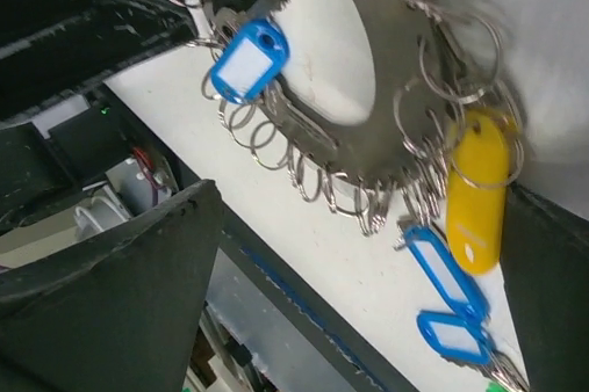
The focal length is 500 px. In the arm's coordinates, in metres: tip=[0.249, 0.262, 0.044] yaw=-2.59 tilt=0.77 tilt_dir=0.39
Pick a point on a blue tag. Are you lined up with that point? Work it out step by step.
Blue tag: at (252, 62)
Where the gripper would land if lowered vertically: (416, 138)
Offset right in the picture ≈ -0.078 m
Offset up in the picture ≈ -0.004 m
Picture right, in the arm's axes = (cos(yaw), sin(yaw)) = (cos(-2.59), sin(-2.59)) = (-0.852, -0.524)
Picture up, in the arm's axes = (-sin(yaw), cos(yaw)) = (0.524, -0.852)
Move = offset right * picture right + offset up * picture up = -0.078 * (-0.852, -0.524) + (-0.004) * (0.524, -0.852) = (0.064, 0.044) m
Goal = tip + move = (0.249, 0.262) + (0.064, 0.044) = (0.313, 0.306) m
Length of the move = sqrt(0.064^2 + 0.044^2) = 0.078 m
Lined up (within 0.02 m)? 0.078 >= 0.02, so no
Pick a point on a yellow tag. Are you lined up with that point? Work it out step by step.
Yellow tag: at (481, 157)
Where the gripper would land if lowered vertically: (416, 138)
Offset right in the picture ≈ 0.027 m
Offset up in the picture ≈ 0.017 m, after correcting for the viewing angle (in raw pixels, the point is below the landing spot)
Picture right, in the arm's axes = (cos(yaw), sin(yaw)) = (cos(-2.59), sin(-2.59)) = (-0.852, -0.524)
Picture up, in the arm's axes = (-sin(yaw), cos(yaw)) = (0.524, -0.852)
Move = offset right * picture right + offset up * picture up = 0.027 * (-0.852, -0.524) + 0.017 * (0.524, -0.852) = (-0.014, -0.029) m
Goal = tip + move = (0.249, 0.262) + (-0.014, -0.029) = (0.235, 0.233) m
Length of the move = sqrt((-0.014)^2 + (-0.029)^2) = 0.032 m
Lined up (within 0.02 m)? 0.032 >= 0.02, so no
